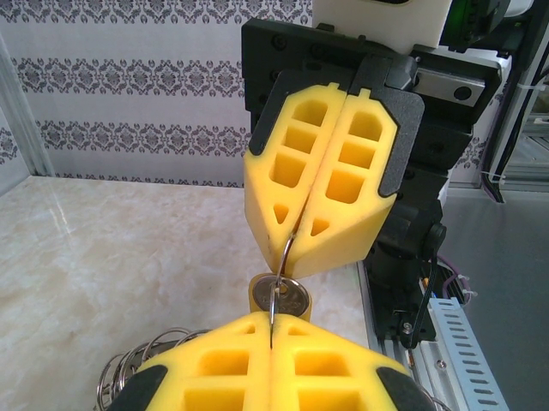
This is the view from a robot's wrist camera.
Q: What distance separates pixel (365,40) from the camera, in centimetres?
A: 13.8 cm
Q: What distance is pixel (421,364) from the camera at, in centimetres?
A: 37.3 cm
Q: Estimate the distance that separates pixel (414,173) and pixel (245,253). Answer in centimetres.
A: 40.4 cm
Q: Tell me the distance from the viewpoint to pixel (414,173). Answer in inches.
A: 6.1 in
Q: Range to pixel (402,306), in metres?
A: 0.426 m
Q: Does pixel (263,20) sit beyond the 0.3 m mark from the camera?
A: no
